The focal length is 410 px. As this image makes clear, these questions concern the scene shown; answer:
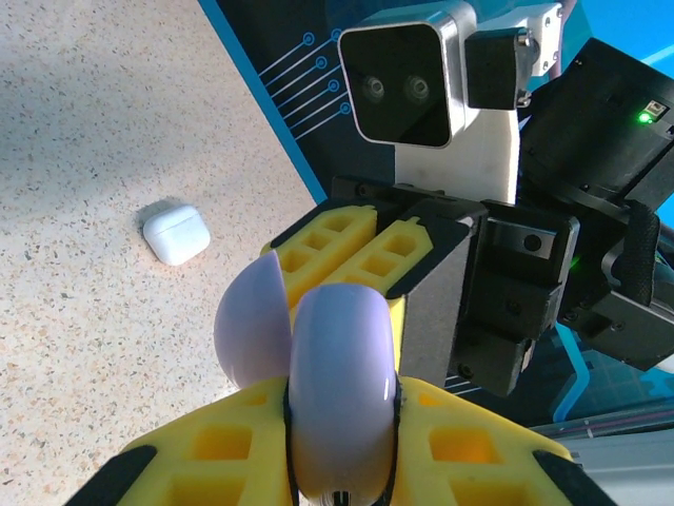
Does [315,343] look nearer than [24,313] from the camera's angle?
Yes

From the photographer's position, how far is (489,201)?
6.11 inches

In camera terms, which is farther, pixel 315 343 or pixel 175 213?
pixel 175 213

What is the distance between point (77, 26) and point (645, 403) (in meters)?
0.904

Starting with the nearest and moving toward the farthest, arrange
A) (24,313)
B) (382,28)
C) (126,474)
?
(126,474) → (382,28) → (24,313)

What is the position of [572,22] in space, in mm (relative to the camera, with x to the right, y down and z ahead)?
(282, -275, 486)

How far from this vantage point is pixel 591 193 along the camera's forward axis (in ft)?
0.613

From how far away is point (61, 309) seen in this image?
25.6cm

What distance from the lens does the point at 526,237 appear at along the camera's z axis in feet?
0.468

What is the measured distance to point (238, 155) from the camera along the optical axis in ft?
1.603

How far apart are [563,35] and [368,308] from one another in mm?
564

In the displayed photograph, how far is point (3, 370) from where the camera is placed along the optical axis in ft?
0.721

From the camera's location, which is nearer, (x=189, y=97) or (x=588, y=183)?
(x=588, y=183)

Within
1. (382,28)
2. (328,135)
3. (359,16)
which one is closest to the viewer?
(382,28)

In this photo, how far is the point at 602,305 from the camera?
200mm

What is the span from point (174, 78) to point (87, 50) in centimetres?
9.7

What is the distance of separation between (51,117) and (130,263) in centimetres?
12.1

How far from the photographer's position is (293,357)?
0.247ft

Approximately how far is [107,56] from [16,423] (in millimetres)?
312

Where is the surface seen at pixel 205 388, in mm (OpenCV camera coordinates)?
(-104, 108, 325)

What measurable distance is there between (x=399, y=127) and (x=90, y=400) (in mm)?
244

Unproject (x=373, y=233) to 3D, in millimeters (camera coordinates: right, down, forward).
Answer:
(13, -7, 143)

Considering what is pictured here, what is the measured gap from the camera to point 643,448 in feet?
1.133
